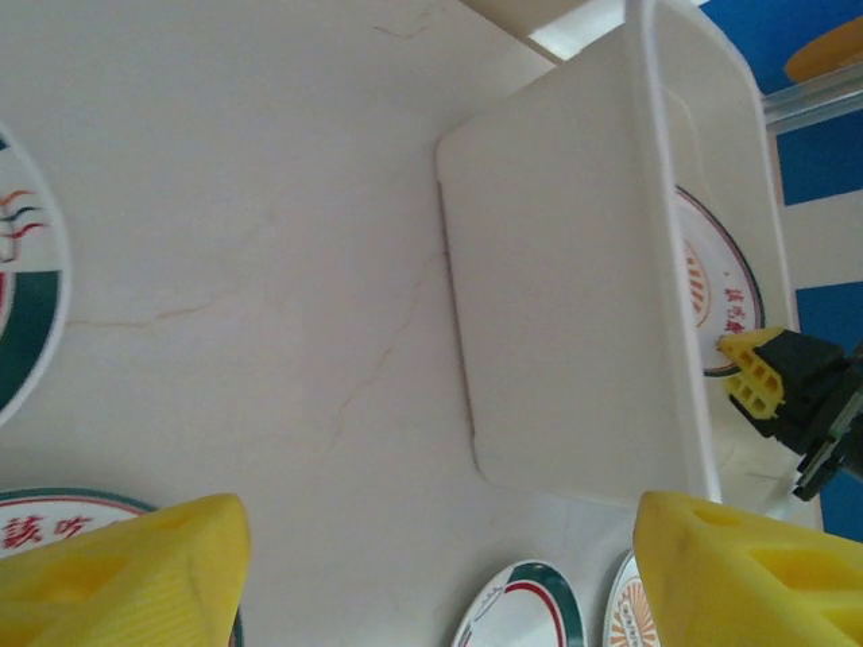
Operator: Suppose the red-and-green-rimmed plate at (41, 515) moved straight down the image without any sideways drift. Would it end up in the right half of the frame?
Robot: no
Operator: Left or right: which direction should I push the red-and-green-rimmed plate at (41, 515) to widen its gap from the photo's centre line?
Robot: left
